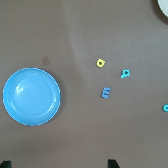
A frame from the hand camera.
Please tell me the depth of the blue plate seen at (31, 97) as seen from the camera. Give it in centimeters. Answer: The blue plate seen at (31, 97) sits about 57 centimeters away.
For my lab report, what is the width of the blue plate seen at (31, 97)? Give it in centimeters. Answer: About 20 centimeters, judging by the image.
